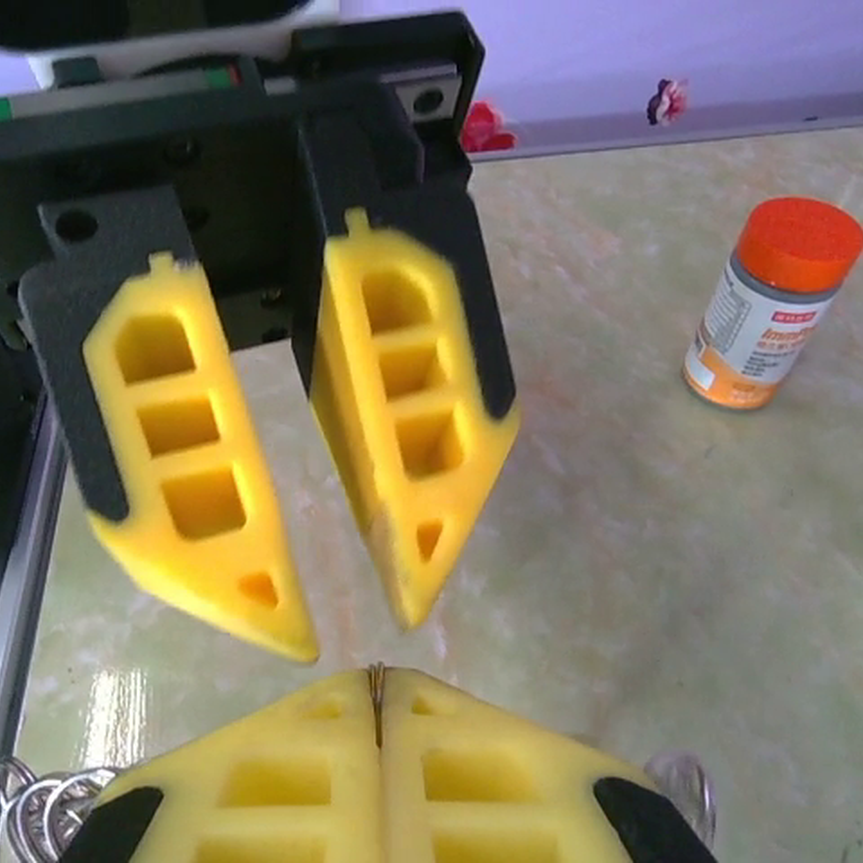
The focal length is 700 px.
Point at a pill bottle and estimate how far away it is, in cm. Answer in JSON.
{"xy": [797, 250], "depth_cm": 32.1}
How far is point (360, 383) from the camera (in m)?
0.109
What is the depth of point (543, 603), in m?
0.334
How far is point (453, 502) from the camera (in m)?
0.110
